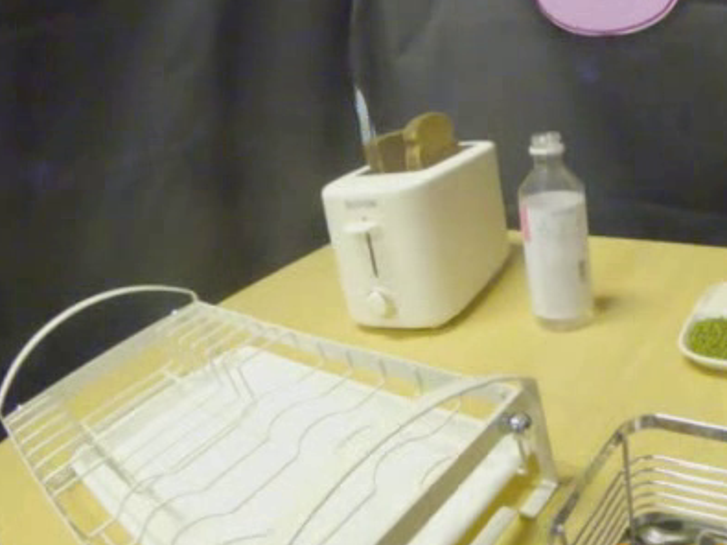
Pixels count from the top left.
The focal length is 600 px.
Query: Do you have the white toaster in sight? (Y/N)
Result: Y
